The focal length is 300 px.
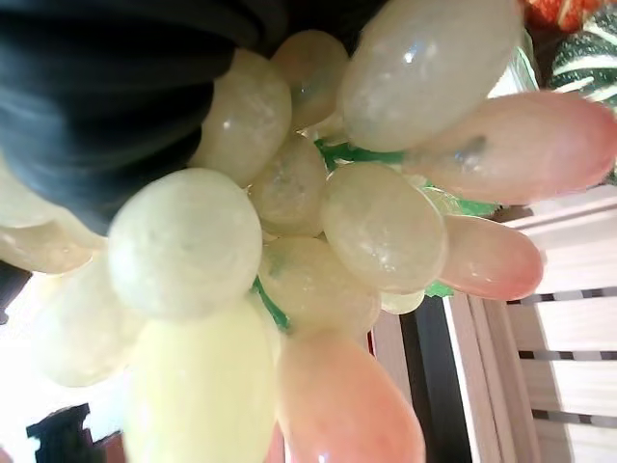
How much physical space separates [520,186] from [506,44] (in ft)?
0.088

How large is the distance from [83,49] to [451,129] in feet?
0.220

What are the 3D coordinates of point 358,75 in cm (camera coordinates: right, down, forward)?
(1.3, -3.6, 6.3)

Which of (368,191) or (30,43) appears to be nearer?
(30,43)

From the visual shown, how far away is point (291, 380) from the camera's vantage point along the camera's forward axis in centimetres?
6.9

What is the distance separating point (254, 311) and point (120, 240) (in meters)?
0.031

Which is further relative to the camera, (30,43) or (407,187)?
(407,187)

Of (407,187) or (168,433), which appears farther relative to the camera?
(407,187)

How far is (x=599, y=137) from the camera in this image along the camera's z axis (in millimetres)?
51

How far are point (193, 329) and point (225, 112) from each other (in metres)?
0.042

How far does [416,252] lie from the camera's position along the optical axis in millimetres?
71

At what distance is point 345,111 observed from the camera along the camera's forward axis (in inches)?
2.69

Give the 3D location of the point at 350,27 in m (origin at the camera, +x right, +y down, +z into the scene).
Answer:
(0.012, -0.046, 0.064)

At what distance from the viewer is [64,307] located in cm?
6.2

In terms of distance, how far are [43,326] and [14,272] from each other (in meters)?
0.015

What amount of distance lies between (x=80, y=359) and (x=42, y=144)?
0.042 meters

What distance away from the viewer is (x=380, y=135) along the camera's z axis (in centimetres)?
6.7

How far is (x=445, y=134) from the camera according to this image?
0.219 ft

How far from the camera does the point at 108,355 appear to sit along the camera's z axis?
2.46 inches

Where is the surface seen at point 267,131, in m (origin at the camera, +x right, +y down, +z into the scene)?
(-0.006, -0.024, 0.062)

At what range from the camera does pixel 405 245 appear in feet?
0.234
